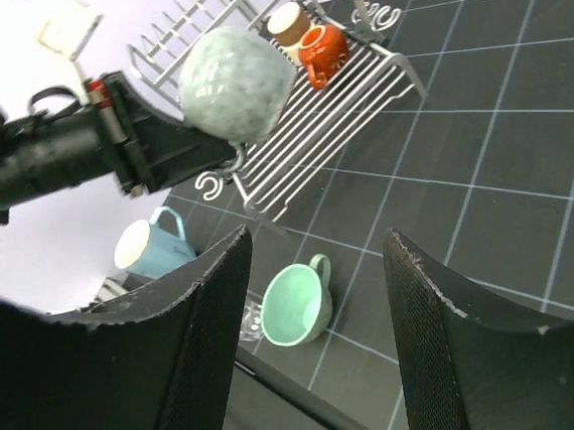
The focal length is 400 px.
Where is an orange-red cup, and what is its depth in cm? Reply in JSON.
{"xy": [323, 52], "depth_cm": 61.1}
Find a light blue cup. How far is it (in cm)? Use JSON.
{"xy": [148, 251], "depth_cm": 60.9}
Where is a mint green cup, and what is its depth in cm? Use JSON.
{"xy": [296, 304], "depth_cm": 50.2}
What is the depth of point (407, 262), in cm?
11.1
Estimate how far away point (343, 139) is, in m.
0.626
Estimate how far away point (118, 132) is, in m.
0.303
